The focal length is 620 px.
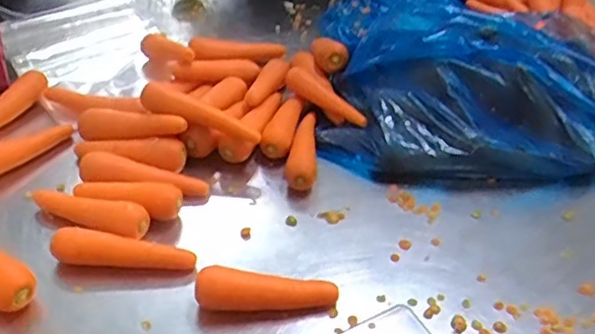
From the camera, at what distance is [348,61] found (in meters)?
0.977

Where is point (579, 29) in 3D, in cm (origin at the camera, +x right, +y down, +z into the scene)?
(44.7, -21.9, 98.9)

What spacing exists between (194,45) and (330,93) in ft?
0.845

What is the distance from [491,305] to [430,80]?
0.334 meters

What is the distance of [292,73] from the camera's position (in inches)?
38.74

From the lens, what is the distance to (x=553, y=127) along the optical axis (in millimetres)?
871

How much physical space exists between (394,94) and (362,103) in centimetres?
4.9

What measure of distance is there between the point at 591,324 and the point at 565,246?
0.395 ft

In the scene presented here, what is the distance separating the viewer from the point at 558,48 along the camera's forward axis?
3.017ft

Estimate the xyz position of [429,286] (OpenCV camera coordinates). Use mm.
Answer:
(154, 140, 728)

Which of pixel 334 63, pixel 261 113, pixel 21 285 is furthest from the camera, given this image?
pixel 334 63

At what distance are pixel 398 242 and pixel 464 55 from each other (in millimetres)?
295

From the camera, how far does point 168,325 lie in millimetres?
659

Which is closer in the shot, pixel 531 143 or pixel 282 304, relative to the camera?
pixel 282 304

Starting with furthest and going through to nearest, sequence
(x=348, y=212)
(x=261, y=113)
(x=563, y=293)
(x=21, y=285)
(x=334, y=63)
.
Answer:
(x=334, y=63) → (x=261, y=113) → (x=348, y=212) → (x=563, y=293) → (x=21, y=285)

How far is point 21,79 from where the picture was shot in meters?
0.929

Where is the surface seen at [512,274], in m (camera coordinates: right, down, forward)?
(0.258, 0.129, 0.743)

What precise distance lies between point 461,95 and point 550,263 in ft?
0.839

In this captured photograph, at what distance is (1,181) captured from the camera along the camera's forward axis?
2.728 feet

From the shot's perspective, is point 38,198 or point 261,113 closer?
point 38,198

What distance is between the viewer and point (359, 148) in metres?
0.875

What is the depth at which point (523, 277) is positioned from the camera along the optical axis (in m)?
0.741

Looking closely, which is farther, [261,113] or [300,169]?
[261,113]
